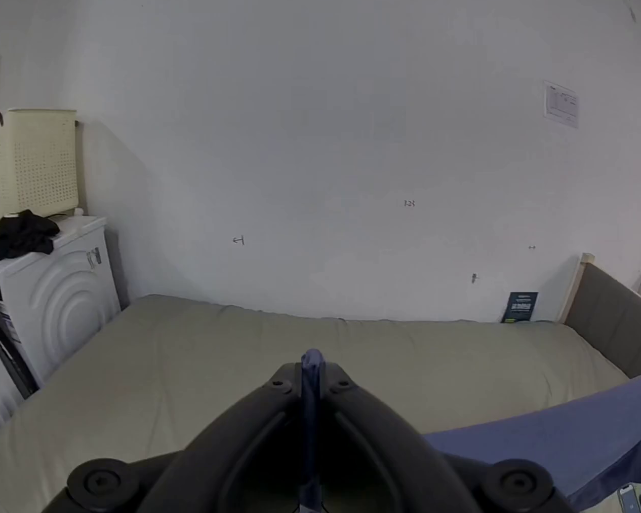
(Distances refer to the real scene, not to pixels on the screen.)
From the point at (179,205) to the point at (412,24) it is 1.153 metres.
The point at (90,177) lies at a distance from the point at (490,234) of about 1.819 metres.
The point at (208,296) lies at roughly 1.222 metres from the camera.
A straight line from the point at (324,229) to the point at (448,194) would be 0.492 metres long.
The camera sees the point at (490,234) at a depth of 1.054 metres.
The image puts the point at (324,229) at a depth of 1.084 metres.
Of the point at (412,24) and the point at (179,205), the more distant from the viewpoint is the point at (179,205).
Seen from the camera, the point at (90,177) lies at a depth of 1.049 metres.
